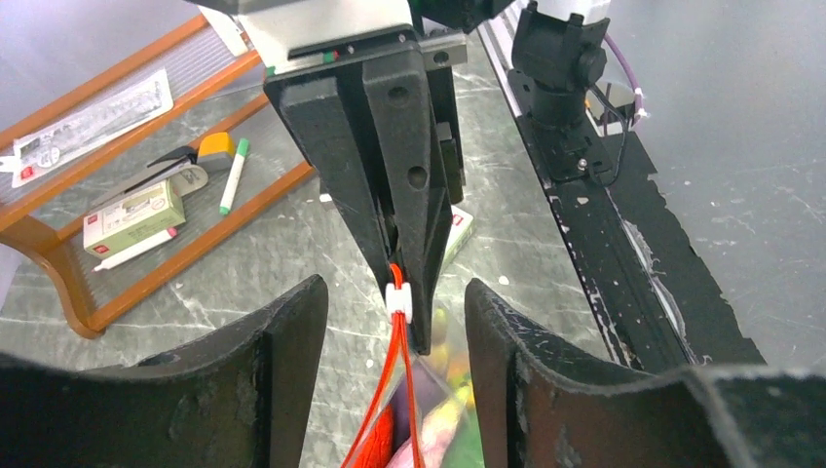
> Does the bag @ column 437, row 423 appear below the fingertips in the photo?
yes
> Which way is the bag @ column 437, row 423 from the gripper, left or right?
right
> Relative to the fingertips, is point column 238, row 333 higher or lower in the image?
lower
